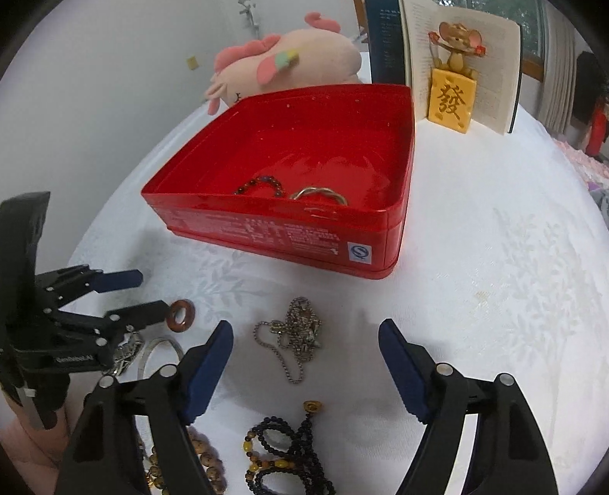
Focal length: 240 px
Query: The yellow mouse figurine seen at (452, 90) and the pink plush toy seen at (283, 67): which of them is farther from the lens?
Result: pink plush toy
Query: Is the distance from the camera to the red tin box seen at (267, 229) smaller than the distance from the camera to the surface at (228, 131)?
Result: Yes.
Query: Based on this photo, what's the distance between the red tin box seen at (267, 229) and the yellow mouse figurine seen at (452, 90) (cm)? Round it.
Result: 32
